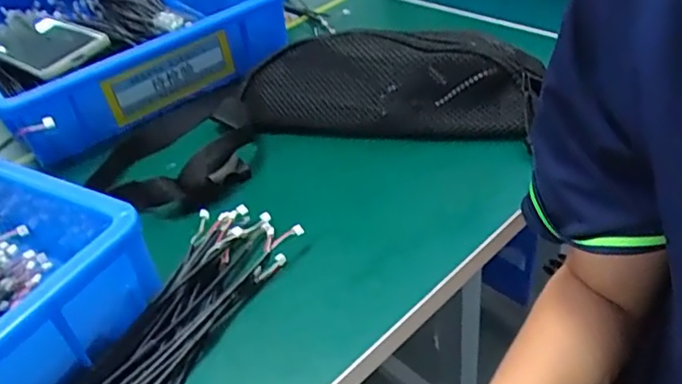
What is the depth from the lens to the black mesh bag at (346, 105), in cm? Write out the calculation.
Opposite edges: (87, 181), (539, 96)
Real size across the view ≈ 38.9 cm
Size in pixels = sqrt((539 - 87)^2 + (181 - 96)^2) = 460 px
Focal length ≈ 580 px
Distance from the camera = focal length * real size / size in pixels = 580 * 38.9 / 460 = 49.0 cm
